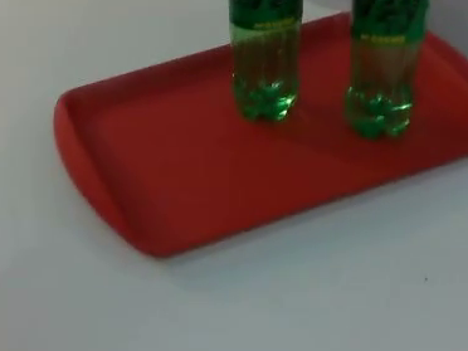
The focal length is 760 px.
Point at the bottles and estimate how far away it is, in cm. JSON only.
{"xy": [264, 40], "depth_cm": 65.8}
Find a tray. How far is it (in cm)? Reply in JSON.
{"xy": [164, 164], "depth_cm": 68.5}
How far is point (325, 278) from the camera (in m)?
0.574
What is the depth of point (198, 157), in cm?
68.7
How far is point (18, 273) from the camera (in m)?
0.609
